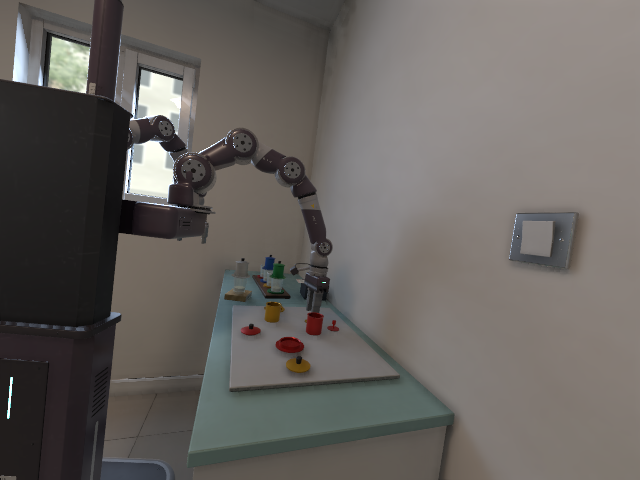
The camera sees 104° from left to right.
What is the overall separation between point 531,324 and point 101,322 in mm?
823

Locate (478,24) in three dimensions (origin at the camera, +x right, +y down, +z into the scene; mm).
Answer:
(365, -496, 583)

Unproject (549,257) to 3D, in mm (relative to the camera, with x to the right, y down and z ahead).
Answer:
(359, 27, 396)

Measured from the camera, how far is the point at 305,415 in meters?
0.465

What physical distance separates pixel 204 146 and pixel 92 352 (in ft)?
4.502

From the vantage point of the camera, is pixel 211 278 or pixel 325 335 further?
pixel 211 278

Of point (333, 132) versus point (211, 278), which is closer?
point (333, 132)

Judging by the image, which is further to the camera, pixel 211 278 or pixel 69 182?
pixel 211 278

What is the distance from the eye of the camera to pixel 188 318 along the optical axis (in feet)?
5.380

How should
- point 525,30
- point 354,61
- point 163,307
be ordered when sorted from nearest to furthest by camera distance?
1. point 525,30
2. point 354,61
3. point 163,307

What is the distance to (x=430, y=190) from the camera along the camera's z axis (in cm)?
67.0

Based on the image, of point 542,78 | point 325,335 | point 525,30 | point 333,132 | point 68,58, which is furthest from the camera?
point 68,58

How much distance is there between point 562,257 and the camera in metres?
0.380

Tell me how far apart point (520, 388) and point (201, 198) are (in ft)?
3.883

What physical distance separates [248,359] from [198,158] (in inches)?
21.48

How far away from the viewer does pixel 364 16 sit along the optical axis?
1.218 metres

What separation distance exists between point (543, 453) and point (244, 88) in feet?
6.514

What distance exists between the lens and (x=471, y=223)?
543mm

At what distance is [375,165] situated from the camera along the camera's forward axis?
3.151 feet

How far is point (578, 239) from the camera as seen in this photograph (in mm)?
372

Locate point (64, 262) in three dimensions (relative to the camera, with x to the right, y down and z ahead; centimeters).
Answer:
(-50.2, 4.4, 49.7)

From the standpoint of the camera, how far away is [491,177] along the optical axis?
20.15 inches

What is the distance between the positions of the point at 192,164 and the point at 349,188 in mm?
676
